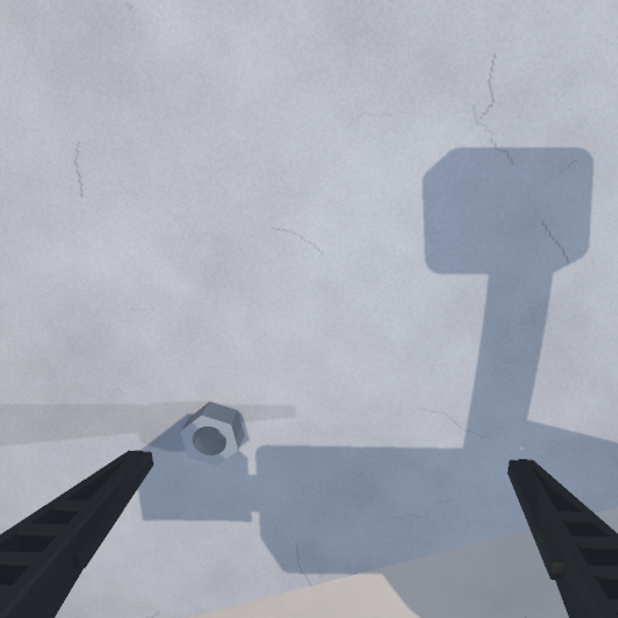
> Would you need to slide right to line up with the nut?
no
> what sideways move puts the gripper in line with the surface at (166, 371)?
Just about 5.3 cm left.
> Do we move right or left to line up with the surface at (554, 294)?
Right, that's it.
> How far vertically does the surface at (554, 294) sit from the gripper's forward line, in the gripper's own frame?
Target offset 3.6 cm up.
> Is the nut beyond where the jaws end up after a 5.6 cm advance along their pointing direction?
no
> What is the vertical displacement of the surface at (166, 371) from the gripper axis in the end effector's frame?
1.1 cm up relative to the gripper axis.
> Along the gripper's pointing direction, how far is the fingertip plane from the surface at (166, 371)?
About 3.0 cm.
